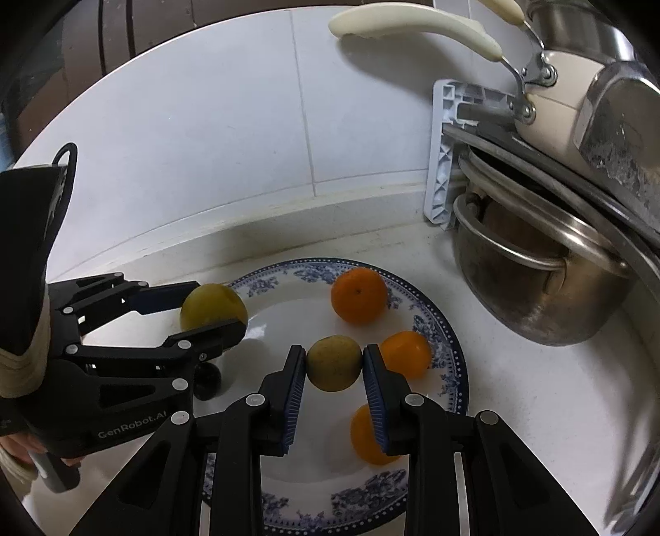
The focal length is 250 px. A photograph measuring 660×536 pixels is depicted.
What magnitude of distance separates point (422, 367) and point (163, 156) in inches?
10.43

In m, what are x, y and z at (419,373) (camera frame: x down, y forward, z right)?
(0.055, 0.140, 0.052)

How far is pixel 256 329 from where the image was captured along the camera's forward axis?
0.191 meters

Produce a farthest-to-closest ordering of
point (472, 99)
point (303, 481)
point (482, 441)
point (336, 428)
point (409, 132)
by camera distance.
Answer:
1. point (409, 132)
2. point (472, 99)
3. point (336, 428)
4. point (303, 481)
5. point (482, 441)

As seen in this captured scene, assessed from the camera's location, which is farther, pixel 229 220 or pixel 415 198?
pixel 415 198

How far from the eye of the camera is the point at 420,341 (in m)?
0.143

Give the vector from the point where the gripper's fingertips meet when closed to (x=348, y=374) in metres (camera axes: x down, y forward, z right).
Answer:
(0.004, -0.021, 0.005)

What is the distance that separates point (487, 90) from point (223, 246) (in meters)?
0.305

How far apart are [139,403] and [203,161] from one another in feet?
0.662

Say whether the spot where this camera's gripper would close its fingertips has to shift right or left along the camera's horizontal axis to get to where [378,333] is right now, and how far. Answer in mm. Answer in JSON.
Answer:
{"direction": "right", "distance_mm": 31}

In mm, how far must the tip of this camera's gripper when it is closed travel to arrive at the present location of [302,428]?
57

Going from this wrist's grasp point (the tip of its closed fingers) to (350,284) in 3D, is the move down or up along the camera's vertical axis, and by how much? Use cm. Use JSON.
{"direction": "up", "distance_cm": 3.5}

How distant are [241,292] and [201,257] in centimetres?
7.5

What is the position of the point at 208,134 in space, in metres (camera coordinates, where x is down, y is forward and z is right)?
(-0.128, 0.172, -0.108)

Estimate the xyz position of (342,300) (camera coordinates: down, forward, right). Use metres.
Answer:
(0.012, 0.173, 0.006)

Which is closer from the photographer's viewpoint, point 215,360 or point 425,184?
point 215,360

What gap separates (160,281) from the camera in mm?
244

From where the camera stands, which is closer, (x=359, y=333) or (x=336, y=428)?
(x=336, y=428)

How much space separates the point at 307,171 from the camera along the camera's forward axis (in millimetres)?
224

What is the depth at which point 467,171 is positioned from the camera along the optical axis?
14.7 centimetres

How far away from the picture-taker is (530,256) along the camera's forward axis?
10.1 centimetres

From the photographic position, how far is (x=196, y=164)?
18.8 centimetres

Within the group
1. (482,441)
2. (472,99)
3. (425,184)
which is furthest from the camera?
(425,184)

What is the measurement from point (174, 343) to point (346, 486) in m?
0.119

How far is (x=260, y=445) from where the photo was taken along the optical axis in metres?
0.062

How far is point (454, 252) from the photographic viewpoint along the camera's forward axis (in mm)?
236

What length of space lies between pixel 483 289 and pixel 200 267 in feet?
0.893
